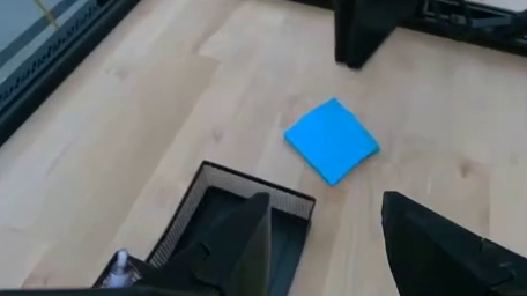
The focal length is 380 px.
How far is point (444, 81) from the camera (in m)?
0.471
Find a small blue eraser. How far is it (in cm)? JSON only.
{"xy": [329, 139], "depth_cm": 39.2}
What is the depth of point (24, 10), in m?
1.837
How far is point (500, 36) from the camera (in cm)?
50.1
